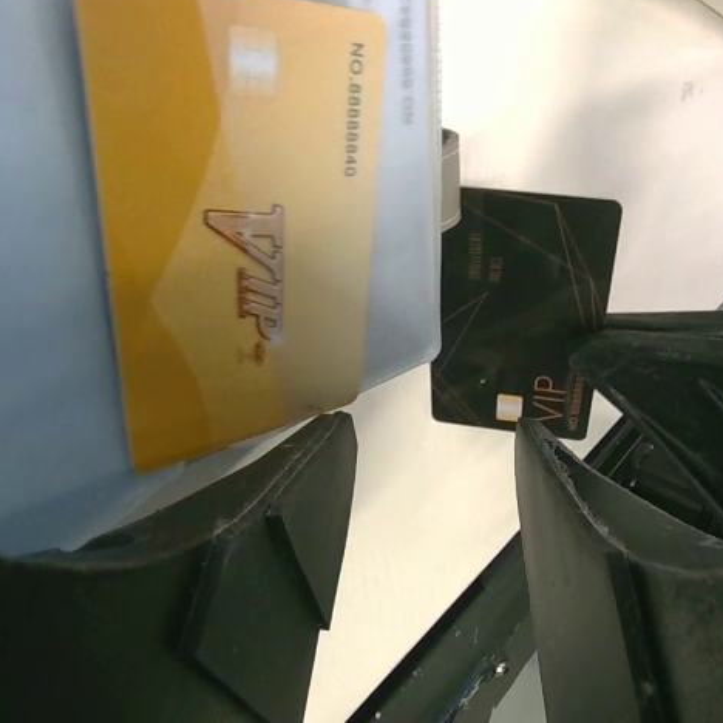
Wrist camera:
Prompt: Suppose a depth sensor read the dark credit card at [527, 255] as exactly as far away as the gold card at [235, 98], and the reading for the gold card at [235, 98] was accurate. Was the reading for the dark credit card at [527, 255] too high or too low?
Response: too low

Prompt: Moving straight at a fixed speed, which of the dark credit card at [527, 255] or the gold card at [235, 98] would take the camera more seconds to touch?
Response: the dark credit card

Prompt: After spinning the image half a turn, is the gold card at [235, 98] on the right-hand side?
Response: yes

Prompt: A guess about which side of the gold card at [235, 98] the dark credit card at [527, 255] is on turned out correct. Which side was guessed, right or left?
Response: right

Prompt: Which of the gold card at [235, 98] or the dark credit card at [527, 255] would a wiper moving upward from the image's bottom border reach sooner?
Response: the dark credit card

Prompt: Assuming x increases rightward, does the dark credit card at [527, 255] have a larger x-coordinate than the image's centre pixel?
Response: yes

